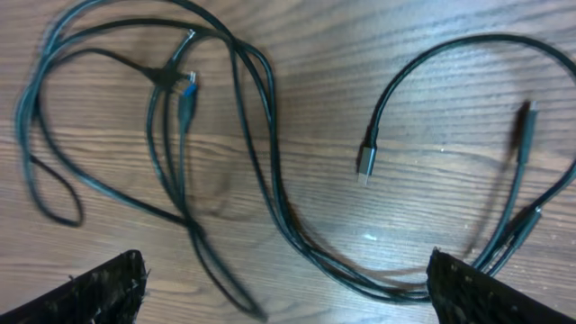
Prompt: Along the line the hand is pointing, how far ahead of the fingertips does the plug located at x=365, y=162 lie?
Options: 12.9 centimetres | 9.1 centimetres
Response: 12.9 centimetres

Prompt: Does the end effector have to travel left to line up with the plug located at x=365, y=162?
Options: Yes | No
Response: No

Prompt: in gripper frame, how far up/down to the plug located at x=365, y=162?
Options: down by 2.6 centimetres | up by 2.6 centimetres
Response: down by 2.6 centimetres

